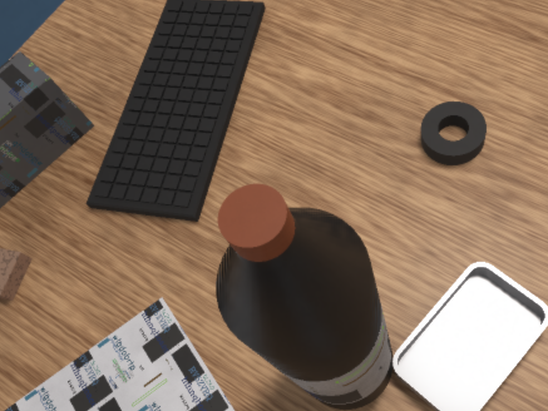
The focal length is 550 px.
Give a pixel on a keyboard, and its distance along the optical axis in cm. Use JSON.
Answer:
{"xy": [178, 109], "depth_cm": 66.9}

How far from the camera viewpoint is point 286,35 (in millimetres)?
706

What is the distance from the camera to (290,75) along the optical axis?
0.676 m

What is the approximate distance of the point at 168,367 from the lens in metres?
0.545

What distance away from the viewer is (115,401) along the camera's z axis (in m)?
0.542

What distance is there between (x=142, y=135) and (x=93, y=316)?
0.687 ft

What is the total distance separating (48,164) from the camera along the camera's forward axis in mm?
696

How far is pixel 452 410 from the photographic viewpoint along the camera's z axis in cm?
45.6

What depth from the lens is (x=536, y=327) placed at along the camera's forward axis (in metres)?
0.469

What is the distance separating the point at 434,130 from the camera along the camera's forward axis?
57.2 cm

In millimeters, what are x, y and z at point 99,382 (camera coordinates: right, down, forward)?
(-169, 175, 555)

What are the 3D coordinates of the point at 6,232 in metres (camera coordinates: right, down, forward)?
(-0.297, 0.033, 0.668)
